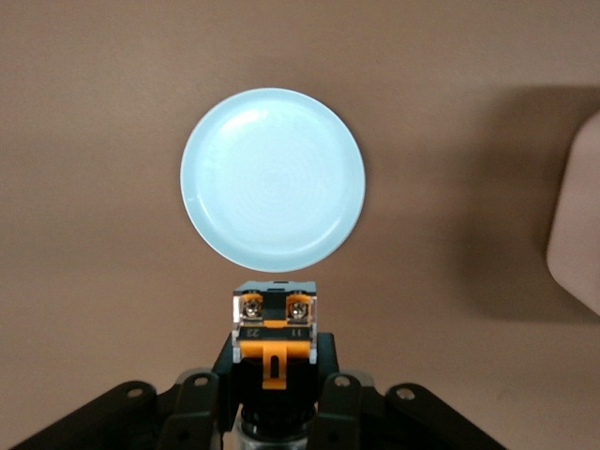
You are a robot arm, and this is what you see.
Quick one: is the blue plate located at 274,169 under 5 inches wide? no
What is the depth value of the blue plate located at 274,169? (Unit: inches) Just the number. 14.8
